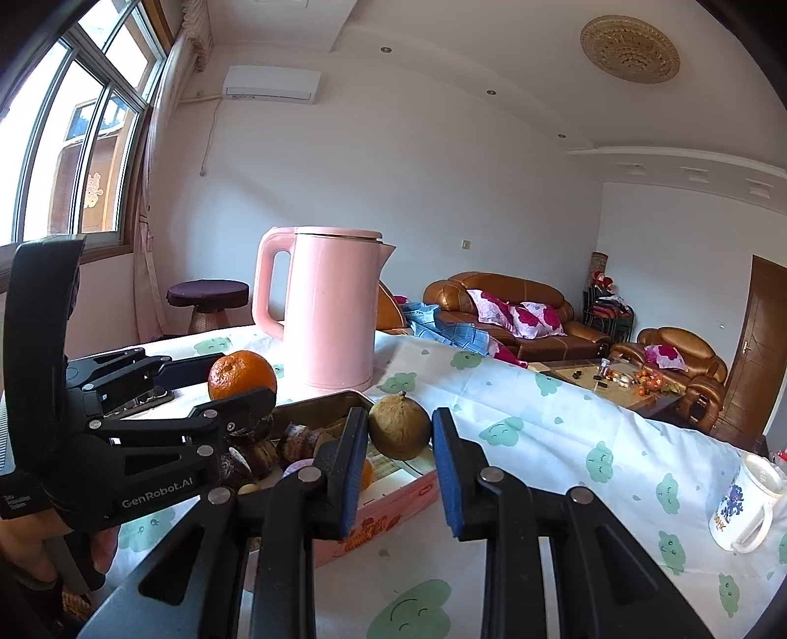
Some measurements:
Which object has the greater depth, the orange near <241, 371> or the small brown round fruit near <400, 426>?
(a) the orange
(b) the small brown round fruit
a

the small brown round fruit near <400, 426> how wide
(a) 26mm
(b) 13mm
a

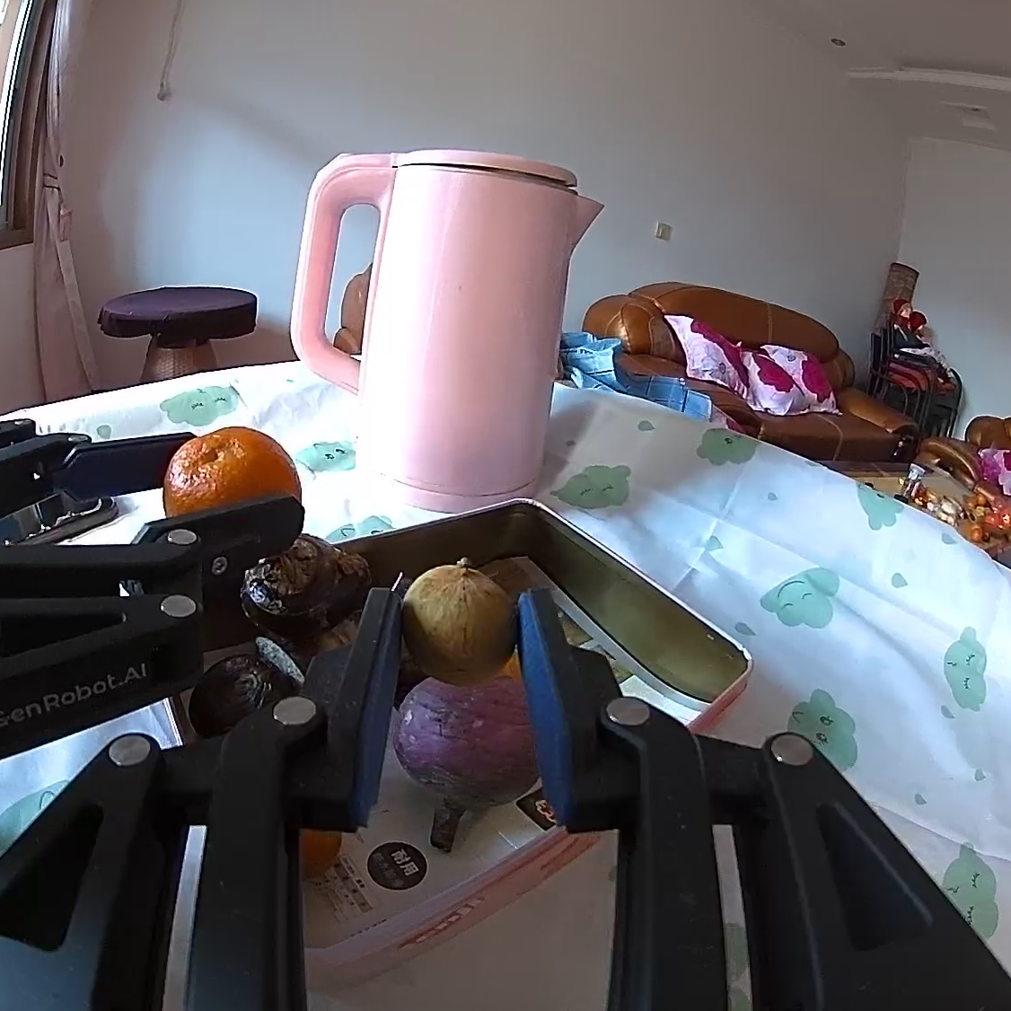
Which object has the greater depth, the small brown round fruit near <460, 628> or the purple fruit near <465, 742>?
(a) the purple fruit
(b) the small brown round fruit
a

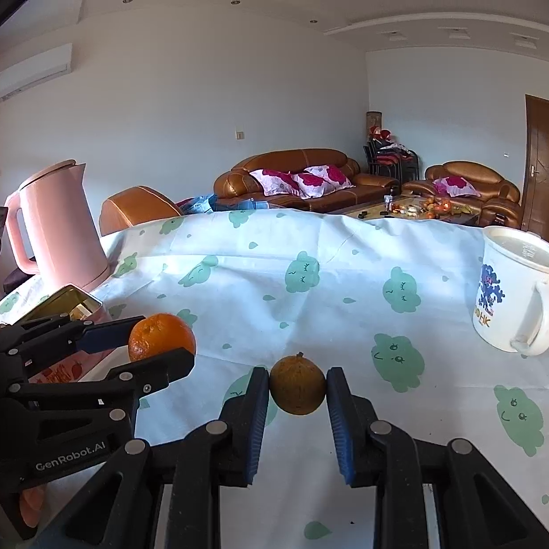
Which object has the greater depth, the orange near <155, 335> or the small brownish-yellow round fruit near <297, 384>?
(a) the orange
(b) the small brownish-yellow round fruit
a

